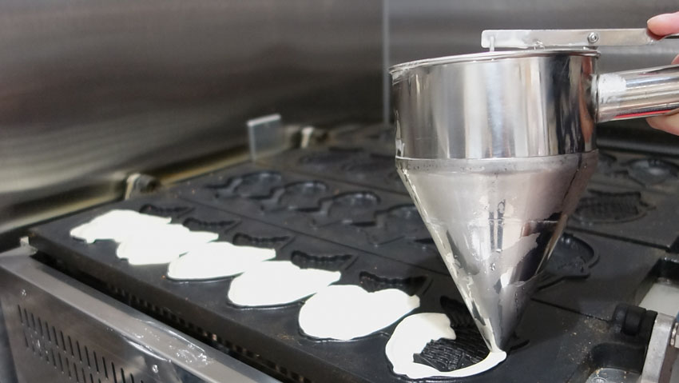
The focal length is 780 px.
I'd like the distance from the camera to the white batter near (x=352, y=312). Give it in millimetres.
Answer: The camera is 753 millimetres from the white batter near (x=352, y=312).
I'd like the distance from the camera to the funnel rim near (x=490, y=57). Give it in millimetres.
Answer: The camera is 593 millimetres from the funnel rim near (x=490, y=57).
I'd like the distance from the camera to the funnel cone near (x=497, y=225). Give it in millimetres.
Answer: The camera is 631 millimetres from the funnel cone near (x=497, y=225).
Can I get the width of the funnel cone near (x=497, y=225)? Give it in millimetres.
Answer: 154 millimetres, roughly.
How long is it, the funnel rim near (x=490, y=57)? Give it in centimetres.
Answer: around 15.9 centimetres
